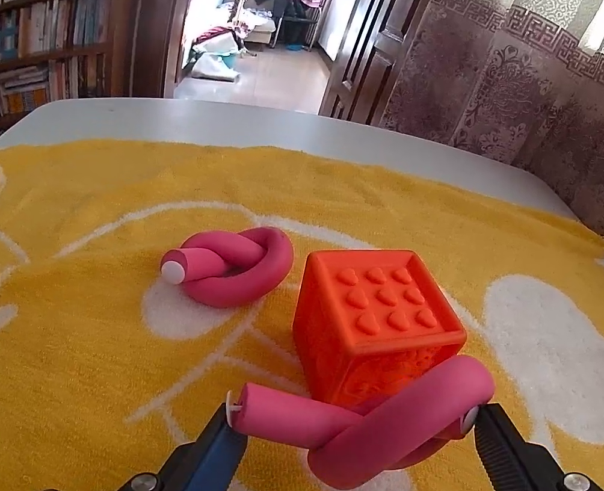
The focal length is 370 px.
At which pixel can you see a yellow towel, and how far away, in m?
(53, 367), 0.138 m

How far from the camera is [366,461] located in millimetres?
88

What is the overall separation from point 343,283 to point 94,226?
0.172 m

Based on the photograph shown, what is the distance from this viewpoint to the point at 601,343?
8.65 inches

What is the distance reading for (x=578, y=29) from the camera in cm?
37.0

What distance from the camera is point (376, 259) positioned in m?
0.159

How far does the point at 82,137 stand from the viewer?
32.0cm

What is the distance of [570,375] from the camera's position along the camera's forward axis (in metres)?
0.188

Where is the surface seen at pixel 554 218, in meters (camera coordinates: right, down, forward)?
(0.294, -0.044, 0.365)

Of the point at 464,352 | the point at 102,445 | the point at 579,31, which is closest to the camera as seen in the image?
the point at 102,445

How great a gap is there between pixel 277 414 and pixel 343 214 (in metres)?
0.197

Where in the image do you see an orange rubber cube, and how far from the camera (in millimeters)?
[379, 319], 133 millimeters

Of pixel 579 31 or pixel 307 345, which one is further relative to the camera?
pixel 579 31

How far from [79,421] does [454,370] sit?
14.6cm

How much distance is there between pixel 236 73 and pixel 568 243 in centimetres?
291.7

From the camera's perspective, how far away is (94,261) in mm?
193

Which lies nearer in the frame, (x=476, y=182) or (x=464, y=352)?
(x=464, y=352)

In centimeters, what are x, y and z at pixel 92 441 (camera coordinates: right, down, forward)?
(-8.9, 7.2, 11.7)

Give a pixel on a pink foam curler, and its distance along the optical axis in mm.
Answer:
[385, 427], 87 mm

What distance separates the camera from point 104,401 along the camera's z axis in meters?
0.133

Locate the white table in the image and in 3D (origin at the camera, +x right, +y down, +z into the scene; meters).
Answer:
(234,121), at (-0.078, -0.140, 0.395)
